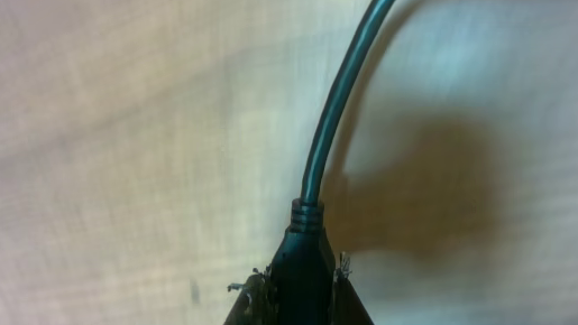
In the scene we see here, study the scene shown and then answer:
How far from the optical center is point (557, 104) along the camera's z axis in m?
0.093

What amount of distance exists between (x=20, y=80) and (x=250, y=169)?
0.107 m

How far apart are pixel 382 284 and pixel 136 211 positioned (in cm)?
9.2

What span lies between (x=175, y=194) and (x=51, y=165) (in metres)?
0.059

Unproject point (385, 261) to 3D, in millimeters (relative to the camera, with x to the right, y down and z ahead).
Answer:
(30, 31, 111)

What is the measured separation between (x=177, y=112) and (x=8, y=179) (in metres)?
0.087

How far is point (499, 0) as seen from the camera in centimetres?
9.6

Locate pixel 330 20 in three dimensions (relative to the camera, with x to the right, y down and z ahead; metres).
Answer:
(0.013, -0.044, 0.112)

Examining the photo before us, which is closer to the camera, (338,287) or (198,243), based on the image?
(338,287)

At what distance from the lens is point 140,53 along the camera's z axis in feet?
0.443

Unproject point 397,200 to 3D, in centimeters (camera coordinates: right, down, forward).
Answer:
(3.3, 1.1, 10.8)

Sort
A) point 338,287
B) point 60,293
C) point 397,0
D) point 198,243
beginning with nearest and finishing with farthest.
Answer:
point 338,287 → point 397,0 → point 198,243 → point 60,293

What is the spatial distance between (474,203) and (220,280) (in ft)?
0.288

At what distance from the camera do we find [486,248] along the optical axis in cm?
10.1

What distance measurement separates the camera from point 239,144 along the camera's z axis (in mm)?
124

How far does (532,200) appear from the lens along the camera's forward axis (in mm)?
97

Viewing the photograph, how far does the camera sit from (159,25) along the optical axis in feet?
0.432

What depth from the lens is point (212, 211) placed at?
129mm

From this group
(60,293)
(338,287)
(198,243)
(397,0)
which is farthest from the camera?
(60,293)

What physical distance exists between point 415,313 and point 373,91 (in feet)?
0.227

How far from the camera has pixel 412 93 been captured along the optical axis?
0.345ft

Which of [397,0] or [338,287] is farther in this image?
[397,0]
